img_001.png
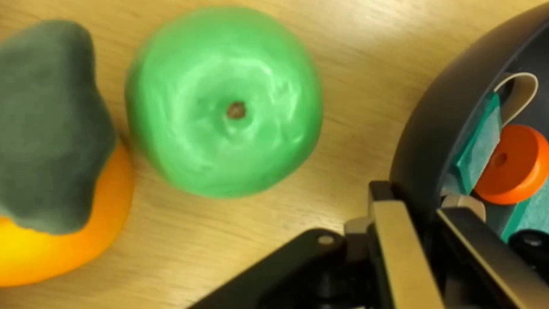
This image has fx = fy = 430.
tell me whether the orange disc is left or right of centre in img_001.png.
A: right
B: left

A: right

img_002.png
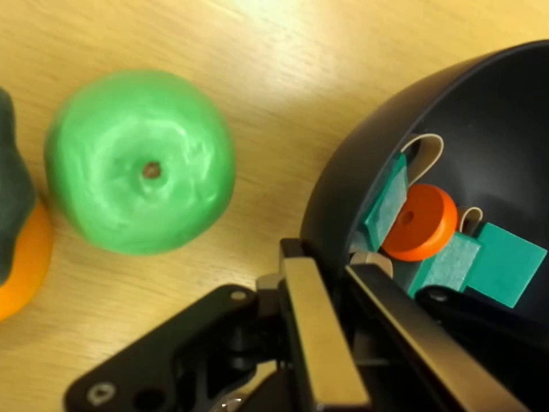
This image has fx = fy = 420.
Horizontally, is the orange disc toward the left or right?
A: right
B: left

A: right

